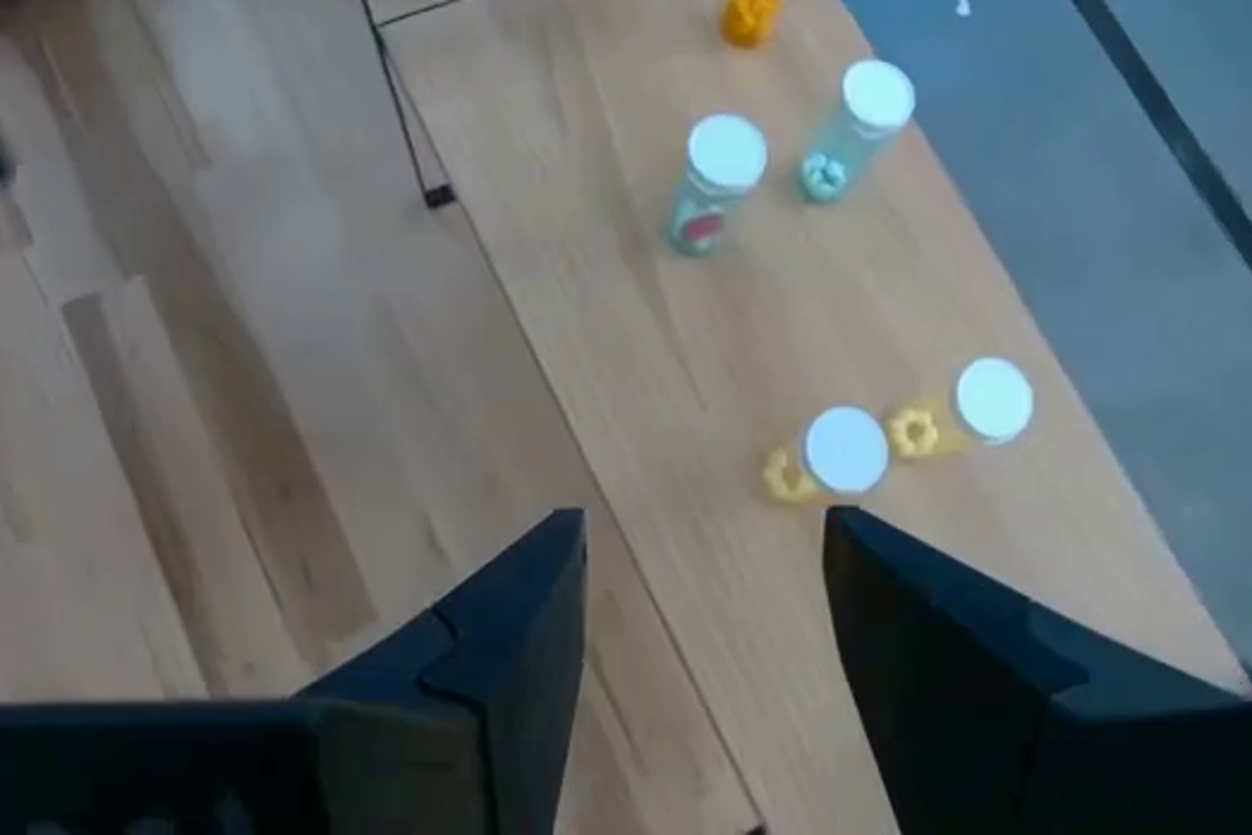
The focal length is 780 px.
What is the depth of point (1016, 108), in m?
1.55
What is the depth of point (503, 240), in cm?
30.3
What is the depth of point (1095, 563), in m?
0.30
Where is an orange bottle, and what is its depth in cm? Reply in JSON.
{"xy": [743, 20], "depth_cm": 32.3}
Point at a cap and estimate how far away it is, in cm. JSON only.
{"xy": [846, 436], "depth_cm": 24.0}
